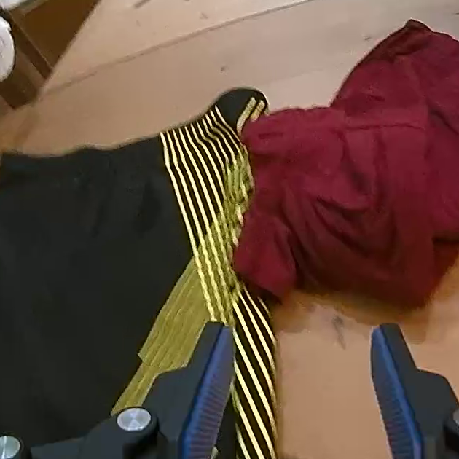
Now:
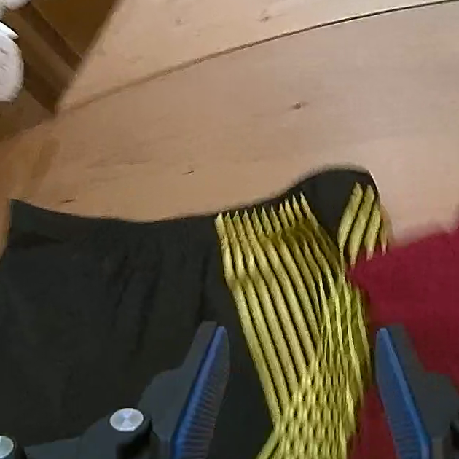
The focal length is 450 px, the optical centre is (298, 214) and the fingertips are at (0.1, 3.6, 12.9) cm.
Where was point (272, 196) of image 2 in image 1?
[199, 115]
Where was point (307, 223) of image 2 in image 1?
[219, 124]
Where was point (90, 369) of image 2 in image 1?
[55, 277]
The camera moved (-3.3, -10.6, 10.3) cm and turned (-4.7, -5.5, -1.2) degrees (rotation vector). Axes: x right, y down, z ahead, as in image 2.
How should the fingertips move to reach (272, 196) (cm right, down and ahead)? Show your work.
In image 1: (199, 115)
Lens distortion: small
Without the rotation = (199, 115) rotated by (4.7, 5.5, 1.2) degrees = (244, 76)
Disparity in y = 76 − 196 = -120 px
Pixels from centre = 76 − 214 = -138 px
Depth = (focal length × move down − pixels from centre × move ahead) ÷ disparity = (450 × (-10.6) − (-138) × 10.3) ÷ (-120) = (-4770 − (-1421.4)) ÷ (-120) = -3348.6 ÷ (-120) = 27.9 cm
Right of the camera = (x − centre x) × depth ÷ focal length = (272 − 298) × 27.9 ÷ 450 = -1.6 cm
Down from the camera = (y − centre y) × depth ÷ focal length = (196 − 214) × 27.9 ÷ 450 = -1.1 cm
From the fingertips = (right, down, depth) − fingertips = (-1.6, -1.1, 27.9) − (0.1, 3.6, 12.9) = (-1.7, -4.7, 15.0) cm
Is that point where the fingertips would close? no
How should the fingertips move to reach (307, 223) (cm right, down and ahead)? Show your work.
In image 1: (219, 124)
Lens distortion: small
Without the rotation = (219, 124) rotated by (4.7, 5.5, 1.2) degrees = (264, 85)
Disparity in y = 85 − 223 = -138 px
Pixels from centre = 85 − 214 = -129 px
Depth = (focal length × move down − pixels from centre × move ahead) ÷ disparity = (450 × (-10.6) − (-129) × 10.3) ÷ (-138) = (-4770 − (-1328.7)) ÷ (-138) = -3441.3 ÷ (-138) = 24.9 cm
Right of the camera = (x − centre x) × depth ÷ focal length = (307 − 298) × 24.9 ÷ 450 = 0.5 cm
Down from the camera = (y − centre y) × depth ÷ focal length = (223 − 214) × 24.9 ÷ 450 = 0.5 cm
From the fingertips = (right, down, depth) − fingertips = (0.5, 0.5, 24.9) − (0.1, 3.6, 12.9) = (0.4, -3.1, 12.0) cm
Is that point where the fingertips would close? no
